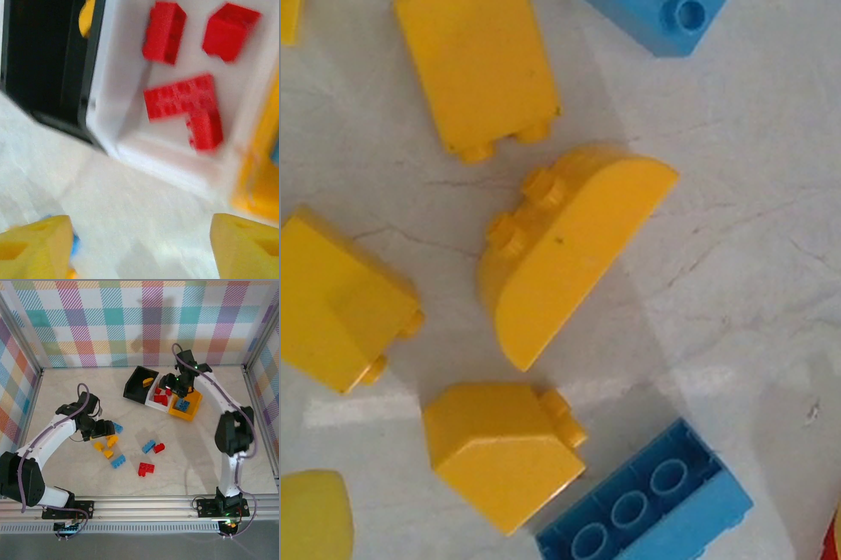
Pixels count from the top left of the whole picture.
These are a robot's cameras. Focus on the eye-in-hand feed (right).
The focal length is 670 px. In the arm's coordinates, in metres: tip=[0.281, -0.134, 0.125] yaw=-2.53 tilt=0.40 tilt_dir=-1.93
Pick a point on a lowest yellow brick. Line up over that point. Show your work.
Lowest yellow brick: pixel (500, 446)
Spot straight below the gripper: (480, 316)
Offset right in the picture ≈ 0.003 m
Offset up in the picture ≈ -0.033 m
Picture right, in the arm's axes = (cos(yaw), sin(yaw)) = (cos(-2.53), sin(-2.53)) = (-0.819, -0.574)
Picture up, in the arm's axes = (-sin(yaw), cos(yaw)) = (0.574, -0.819)
Move = offset right × picture right + offset up × picture up = 0.003 × (-0.819, -0.574) + (-0.033) × (0.574, -0.819) = (-0.021, 0.025) m
Goal = tip + move = (0.281, -0.134) + (-0.021, 0.025) = (0.260, -0.109) m
Length of the move = √((-0.021)² + 0.025²) = 0.033 m
Lined up already (within 0.02 m)? 0.033 ≥ 0.02, so no
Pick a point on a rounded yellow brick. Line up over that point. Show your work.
Rounded yellow brick: pixel (565, 249)
Spot straight below the gripper: (480, 316)
Offset right in the picture ≈ 0.020 m
Offset up in the picture ≈ 0.019 m
Picture right, in the arm's axes = (cos(yaw), sin(yaw)) = (cos(-2.53), sin(-2.53)) = (-0.819, -0.574)
Picture up, in the arm's axes = (-sin(yaw), cos(yaw)) = (0.574, -0.819)
Move = offset right × picture right + offset up × picture up = 0.020 × (-0.819, -0.574) + 0.019 × (0.574, -0.819) = (-0.005, -0.027) m
Goal = tip + move = (0.281, -0.134) + (-0.005, -0.027) = (0.276, -0.161) m
Length of the move = √((-0.005)² + (-0.027)²) = 0.027 m
Lined up already (within 0.02 m)? 0.027 ≥ 0.02, so no
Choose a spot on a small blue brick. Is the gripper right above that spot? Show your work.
Small blue brick: pixel (642, 522)
Spot straight below the gripper: (480, 316)
Offset right in the picture ≈ 0.047 m
Offset up in the picture ≈ -0.072 m
Picture right, in the arm's axes = (cos(yaw), sin(yaw)) = (cos(-2.53), sin(-2.53)) = (-0.819, -0.574)
Picture up, in the arm's axes = (-sin(yaw), cos(yaw)) = (0.574, -0.819)
Move = offset right × picture right + offset up × picture up = 0.047 × (-0.819, -0.574) + (-0.072) × (0.574, -0.819) = (-0.080, 0.032) m
Goal = tip + move = (0.281, -0.134) + (-0.080, 0.032) = (0.201, -0.102) m
Length of the move = √((-0.080)² + 0.032²) = 0.086 m
Lined up (within 0.02 m)? 0.086 ≥ 0.02, so no
